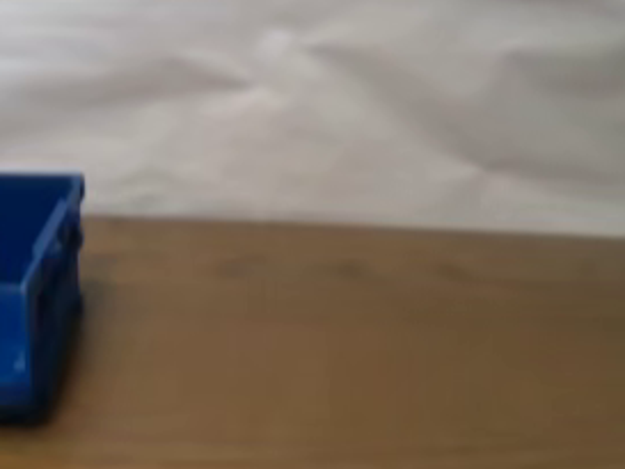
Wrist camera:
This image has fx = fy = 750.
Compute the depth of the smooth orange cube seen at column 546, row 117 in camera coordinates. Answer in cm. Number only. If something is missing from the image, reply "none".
none

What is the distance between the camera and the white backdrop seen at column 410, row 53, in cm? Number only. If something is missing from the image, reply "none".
56.0

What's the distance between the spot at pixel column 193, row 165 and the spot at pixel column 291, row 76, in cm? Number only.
10.0

